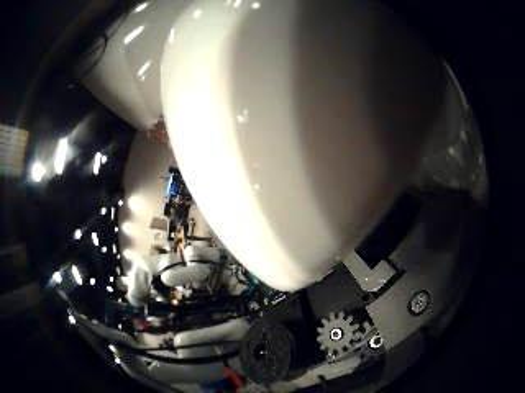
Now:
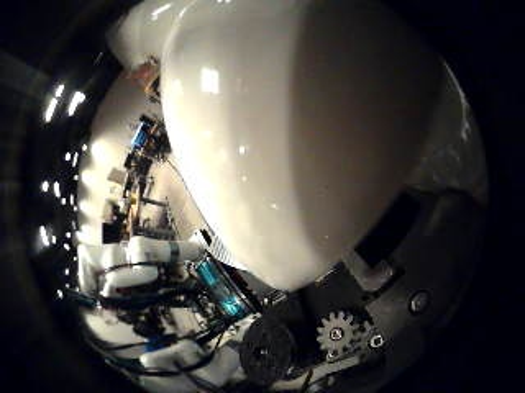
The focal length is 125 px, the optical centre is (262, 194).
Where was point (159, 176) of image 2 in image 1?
[198, 216]
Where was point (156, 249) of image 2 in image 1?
[206, 253]
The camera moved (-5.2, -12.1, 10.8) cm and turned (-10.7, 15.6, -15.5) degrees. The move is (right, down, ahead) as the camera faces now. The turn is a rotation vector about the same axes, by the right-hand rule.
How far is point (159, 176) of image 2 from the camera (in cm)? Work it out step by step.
In image 1: (198, 216)
Lens distortion: too large to triangulate
Depth by eye ≈ 296.4 cm
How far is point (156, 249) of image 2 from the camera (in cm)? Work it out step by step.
In image 1: (206, 253)
Lens distortion: too large to triangulate
Depth by eye ≈ 35.3 cm
